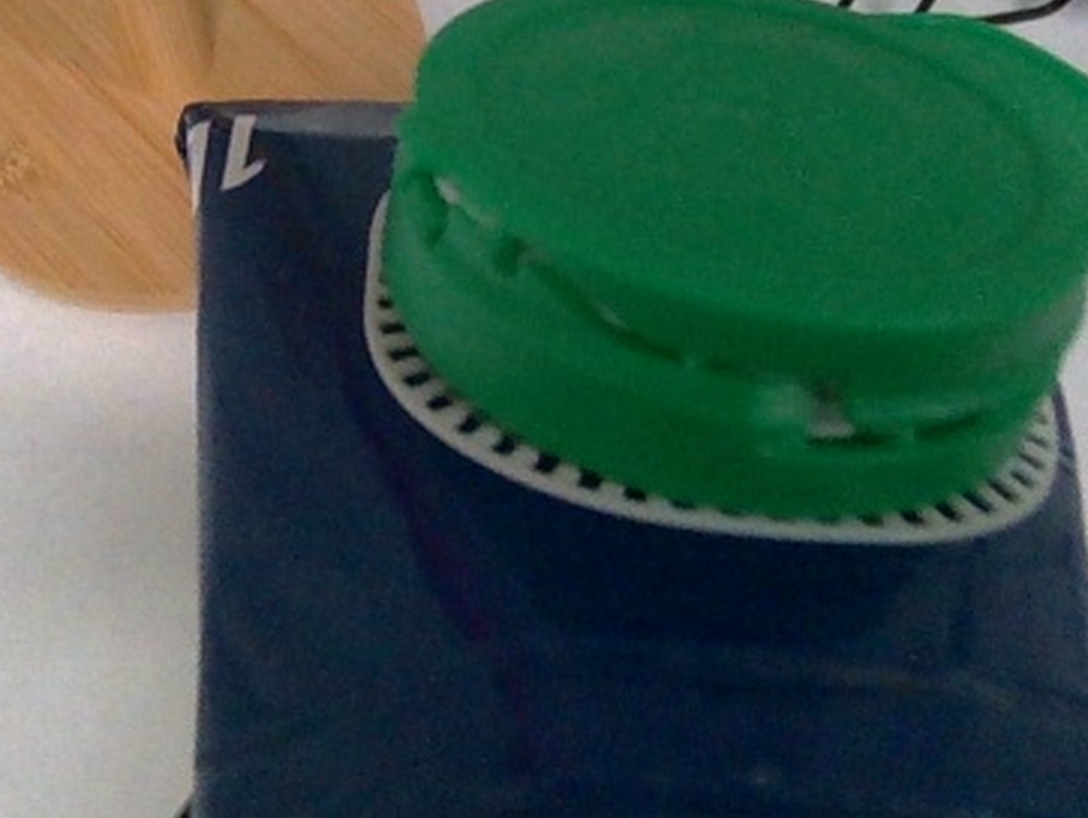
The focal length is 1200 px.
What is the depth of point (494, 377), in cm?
6.1
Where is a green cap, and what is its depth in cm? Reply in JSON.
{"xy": [755, 212], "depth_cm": 6.0}
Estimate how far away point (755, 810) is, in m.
0.05
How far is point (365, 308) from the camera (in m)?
0.07
